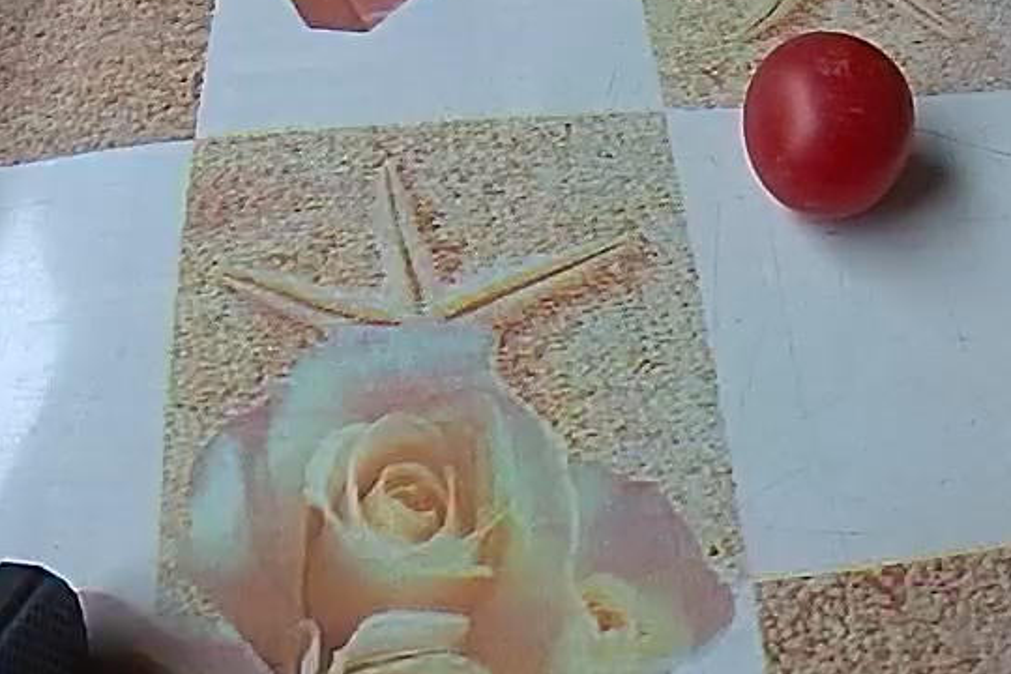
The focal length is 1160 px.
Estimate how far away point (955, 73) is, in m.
0.16
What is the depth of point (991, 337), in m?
0.14
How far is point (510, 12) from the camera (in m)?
0.17
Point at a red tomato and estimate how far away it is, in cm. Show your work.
Location: (826, 122)
Endpoints: (828, 30), (828, 223)
Span in the image = 223 − 30 = 193 px
Physical span ≈ 2.3 cm
Depth = focal length × physical span ÷ span in the image = 1160 × 2.3 ÷ 193 = 13.8 cm
